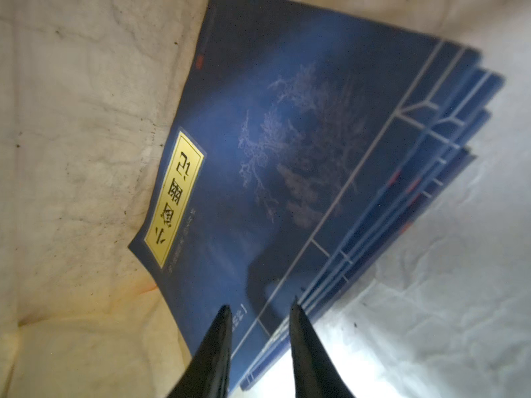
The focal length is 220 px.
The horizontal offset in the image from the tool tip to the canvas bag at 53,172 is 0.123 metres to the left.
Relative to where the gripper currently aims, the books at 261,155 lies 0.001 metres to the left and 0.056 metres up.
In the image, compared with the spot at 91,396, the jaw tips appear higher.
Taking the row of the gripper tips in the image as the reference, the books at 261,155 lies above it.
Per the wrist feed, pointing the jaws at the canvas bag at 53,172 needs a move up.
